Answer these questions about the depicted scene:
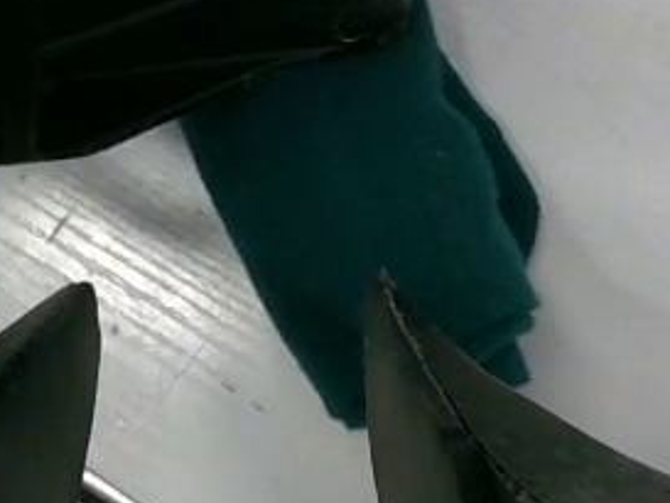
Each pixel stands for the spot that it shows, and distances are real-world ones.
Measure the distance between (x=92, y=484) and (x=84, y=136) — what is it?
98 millimetres

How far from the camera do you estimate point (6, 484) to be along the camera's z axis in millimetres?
100

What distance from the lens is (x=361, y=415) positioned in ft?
0.58

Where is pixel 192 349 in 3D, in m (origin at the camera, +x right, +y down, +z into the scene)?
(-0.032, 0.021, 0.213)

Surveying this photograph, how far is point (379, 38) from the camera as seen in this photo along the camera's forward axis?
18.0 cm

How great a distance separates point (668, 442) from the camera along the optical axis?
20.2 centimetres

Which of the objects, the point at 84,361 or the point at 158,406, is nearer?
the point at 84,361

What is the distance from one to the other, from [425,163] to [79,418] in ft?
0.25

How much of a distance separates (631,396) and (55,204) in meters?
0.13

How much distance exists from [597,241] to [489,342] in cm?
4.8

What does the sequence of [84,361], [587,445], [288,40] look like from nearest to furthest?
[587,445], [84,361], [288,40]

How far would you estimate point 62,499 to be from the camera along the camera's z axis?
12.6 centimetres

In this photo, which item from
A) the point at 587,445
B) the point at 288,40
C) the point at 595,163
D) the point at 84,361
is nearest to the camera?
the point at 587,445

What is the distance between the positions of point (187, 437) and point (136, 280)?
37 mm

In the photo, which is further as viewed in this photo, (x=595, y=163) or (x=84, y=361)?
(x=595, y=163)

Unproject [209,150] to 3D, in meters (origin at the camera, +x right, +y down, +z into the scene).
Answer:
(-0.024, -0.019, 0.180)

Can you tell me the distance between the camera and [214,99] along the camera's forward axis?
6.97 inches

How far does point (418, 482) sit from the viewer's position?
9.9 centimetres

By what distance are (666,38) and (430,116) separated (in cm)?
5.6

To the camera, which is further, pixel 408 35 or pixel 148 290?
pixel 148 290

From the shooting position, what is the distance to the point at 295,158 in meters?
0.18

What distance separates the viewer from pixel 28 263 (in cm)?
21.7

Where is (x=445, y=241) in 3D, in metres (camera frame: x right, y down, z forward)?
(0.019, -0.002, 0.172)
